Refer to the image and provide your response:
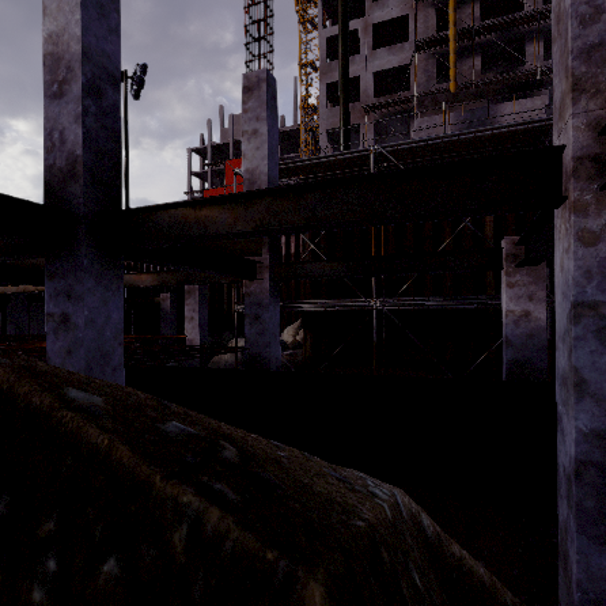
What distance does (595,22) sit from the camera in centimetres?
310

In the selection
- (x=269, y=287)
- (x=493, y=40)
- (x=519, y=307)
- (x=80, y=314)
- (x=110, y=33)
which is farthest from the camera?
(x=493, y=40)

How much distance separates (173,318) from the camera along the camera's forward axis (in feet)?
72.8

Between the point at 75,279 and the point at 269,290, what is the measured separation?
5.03 m

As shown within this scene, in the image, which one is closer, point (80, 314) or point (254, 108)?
point (80, 314)

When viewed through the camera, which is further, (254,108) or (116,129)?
(254,108)

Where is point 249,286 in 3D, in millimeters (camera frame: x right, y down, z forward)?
(-1221, -358, 9403)

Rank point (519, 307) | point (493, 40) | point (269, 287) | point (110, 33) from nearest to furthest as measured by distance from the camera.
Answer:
point (110, 33)
point (519, 307)
point (269, 287)
point (493, 40)

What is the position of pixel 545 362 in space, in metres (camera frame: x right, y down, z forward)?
(3.95, 0.99, 7.60)

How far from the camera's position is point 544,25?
33639 mm

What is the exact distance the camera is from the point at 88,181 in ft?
15.2

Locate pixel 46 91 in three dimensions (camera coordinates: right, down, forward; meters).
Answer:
(-2.94, -2.40, 4.77)

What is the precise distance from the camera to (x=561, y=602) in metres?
3.47

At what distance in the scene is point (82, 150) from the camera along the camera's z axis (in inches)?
180

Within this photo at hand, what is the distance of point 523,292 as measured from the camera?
25.4ft

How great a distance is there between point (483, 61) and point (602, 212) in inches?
1643

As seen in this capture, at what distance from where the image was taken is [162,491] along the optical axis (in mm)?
763

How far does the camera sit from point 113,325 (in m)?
4.91

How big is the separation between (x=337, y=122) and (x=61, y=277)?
3740 centimetres

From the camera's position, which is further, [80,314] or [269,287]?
[269,287]

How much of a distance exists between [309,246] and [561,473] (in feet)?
35.5

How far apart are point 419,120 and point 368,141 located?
74.2ft

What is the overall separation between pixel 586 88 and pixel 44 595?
151 inches
